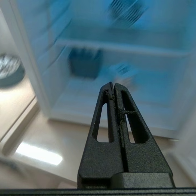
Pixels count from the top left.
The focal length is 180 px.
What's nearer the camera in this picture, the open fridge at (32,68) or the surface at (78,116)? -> The open fridge at (32,68) is closer.
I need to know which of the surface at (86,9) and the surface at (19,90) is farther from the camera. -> The more distant is the surface at (19,90).
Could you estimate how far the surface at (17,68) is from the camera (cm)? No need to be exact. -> Roughly 62 centimetres from the viewpoint.
